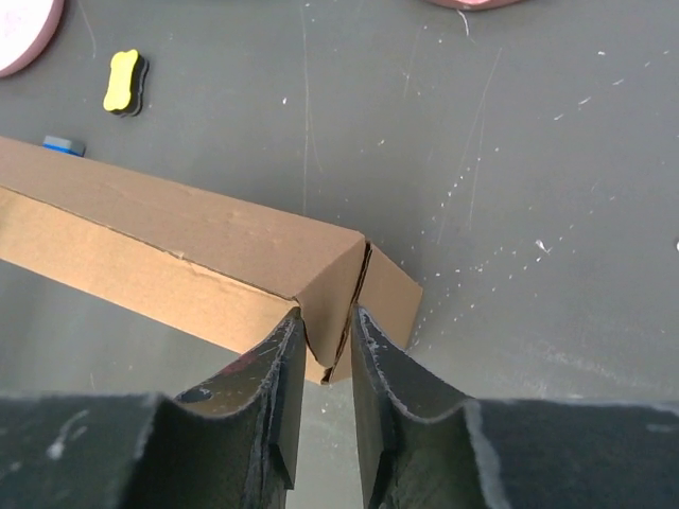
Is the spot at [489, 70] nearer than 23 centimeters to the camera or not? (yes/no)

No.

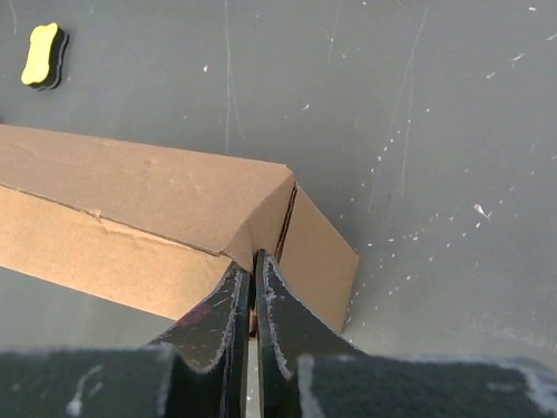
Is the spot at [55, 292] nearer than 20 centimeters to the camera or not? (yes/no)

No.

